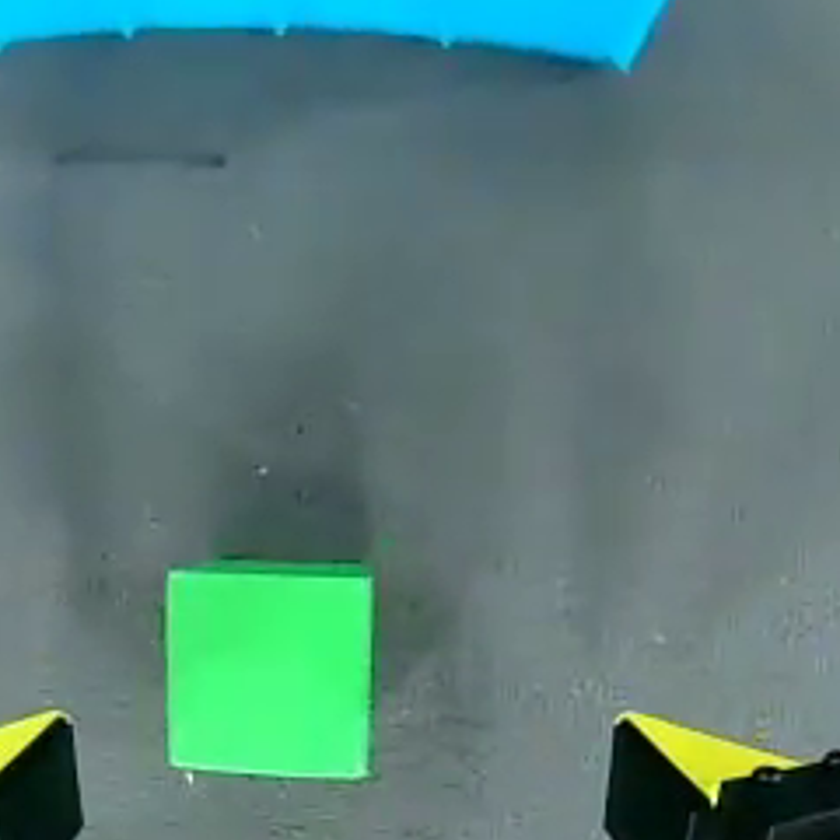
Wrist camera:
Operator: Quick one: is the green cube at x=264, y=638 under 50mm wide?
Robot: Yes.
